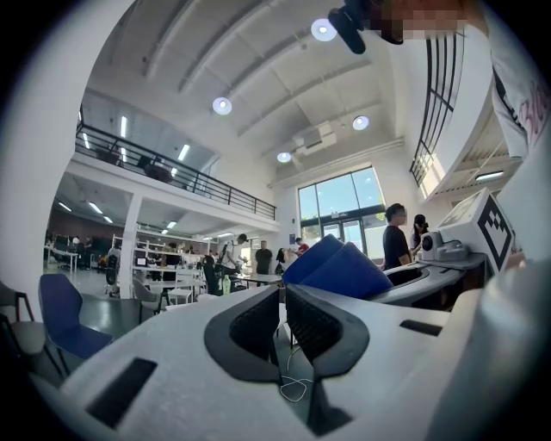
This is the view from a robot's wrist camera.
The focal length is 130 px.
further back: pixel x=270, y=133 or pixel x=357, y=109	pixel x=270, y=133
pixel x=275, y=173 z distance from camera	6.95 meters
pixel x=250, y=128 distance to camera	4.60 meters
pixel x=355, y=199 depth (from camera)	4.63 meters
